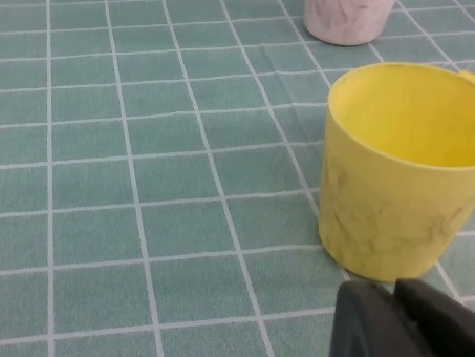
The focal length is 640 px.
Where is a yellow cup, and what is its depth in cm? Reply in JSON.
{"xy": [398, 182], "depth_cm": 26.5}
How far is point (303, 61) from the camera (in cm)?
48.5
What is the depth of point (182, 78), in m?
0.469
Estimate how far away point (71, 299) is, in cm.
31.7
